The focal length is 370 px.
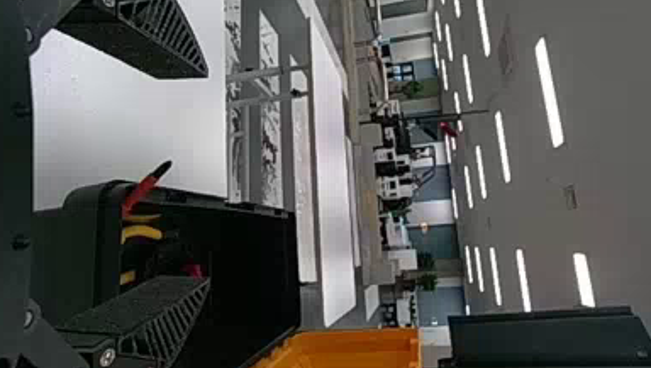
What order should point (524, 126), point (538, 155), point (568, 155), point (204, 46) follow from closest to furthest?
point (204, 46) → point (568, 155) → point (538, 155) → point (524, 126)

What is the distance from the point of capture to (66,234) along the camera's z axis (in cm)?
24.9

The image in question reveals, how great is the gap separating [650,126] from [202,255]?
314.7cm

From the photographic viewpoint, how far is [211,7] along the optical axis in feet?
2.25

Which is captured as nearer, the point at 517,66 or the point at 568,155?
the point at 568,155

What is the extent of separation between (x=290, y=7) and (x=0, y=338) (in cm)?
414.0

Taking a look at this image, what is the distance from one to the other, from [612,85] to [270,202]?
2889 mm

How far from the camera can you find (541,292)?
16.435 feet

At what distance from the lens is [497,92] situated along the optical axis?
611.6 cm

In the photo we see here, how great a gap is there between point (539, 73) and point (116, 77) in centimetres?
494.2

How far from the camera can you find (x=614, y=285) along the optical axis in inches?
121.83

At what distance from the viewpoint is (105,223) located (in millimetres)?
240

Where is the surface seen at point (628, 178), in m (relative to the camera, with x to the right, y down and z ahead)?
(2.372, -0.039, 2.762)

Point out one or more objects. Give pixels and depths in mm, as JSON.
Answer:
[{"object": "red handle", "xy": [136, 195], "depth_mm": 255}]

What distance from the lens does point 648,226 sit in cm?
256.8

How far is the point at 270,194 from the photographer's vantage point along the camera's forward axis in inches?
110.43

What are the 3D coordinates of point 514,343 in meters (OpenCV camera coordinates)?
(0.750, 0.633, 1.436)

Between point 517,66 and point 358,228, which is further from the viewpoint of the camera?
point 358,228
